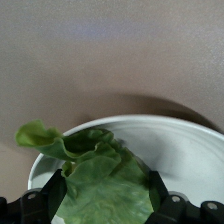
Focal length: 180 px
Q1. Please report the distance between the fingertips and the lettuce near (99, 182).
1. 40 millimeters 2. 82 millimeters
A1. 1. 40 millimeters

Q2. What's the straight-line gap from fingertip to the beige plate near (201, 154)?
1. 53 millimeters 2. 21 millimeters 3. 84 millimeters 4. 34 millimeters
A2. 3. 84 millimeters

